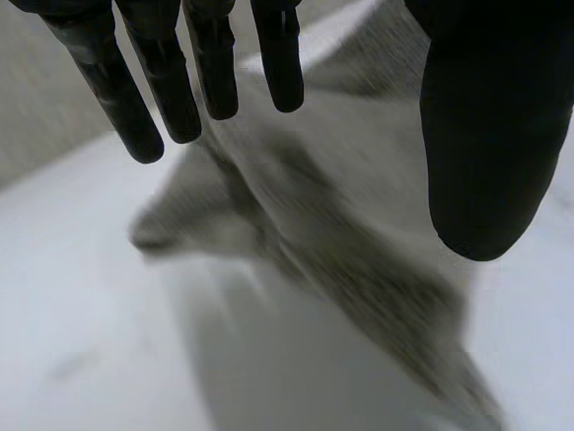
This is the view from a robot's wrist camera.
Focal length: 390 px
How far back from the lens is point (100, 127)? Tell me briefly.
From where the picture was taken, point (100, 127) is about 69.9cm away.

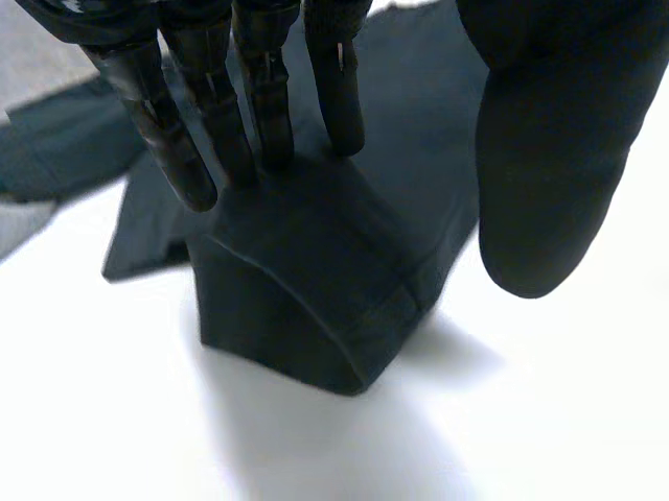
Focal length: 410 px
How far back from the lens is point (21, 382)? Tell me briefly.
From where the picture was taken, point (21, 382) is about 19.1cm away.

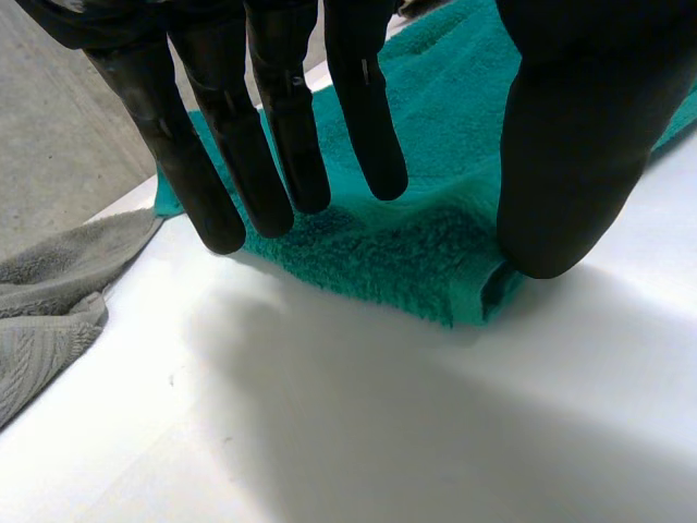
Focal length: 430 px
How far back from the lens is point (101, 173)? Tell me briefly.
From where the picture was taken, point (101, 173) is about 58.4cm away.

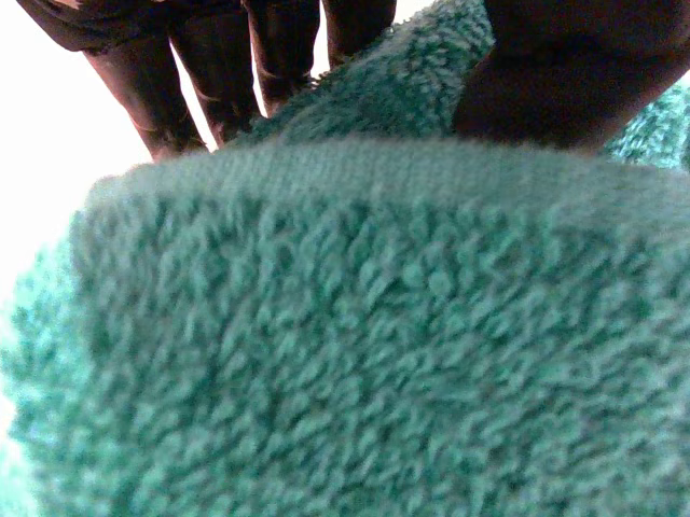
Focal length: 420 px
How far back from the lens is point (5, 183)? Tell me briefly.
From where the picture was taken, point (5, 183) is about 51.7cm away.

